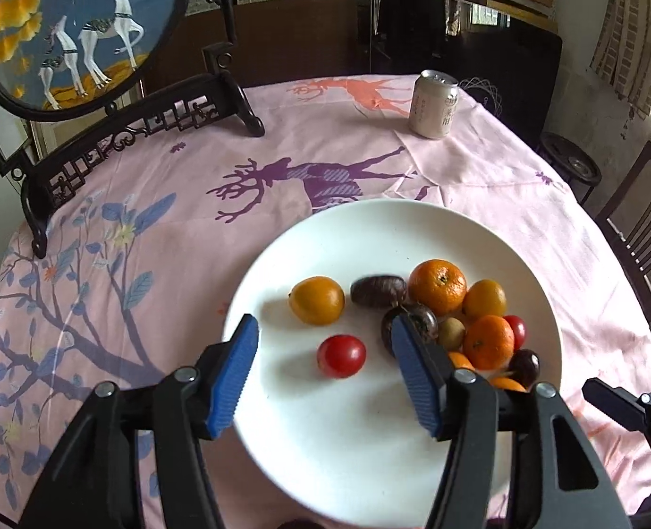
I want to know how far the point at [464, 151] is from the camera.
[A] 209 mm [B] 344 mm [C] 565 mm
[B] 344 mm
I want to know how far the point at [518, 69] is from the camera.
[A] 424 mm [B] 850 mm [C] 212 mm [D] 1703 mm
[B] 850 mm
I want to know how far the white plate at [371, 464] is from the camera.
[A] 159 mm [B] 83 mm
[A] 159 mm
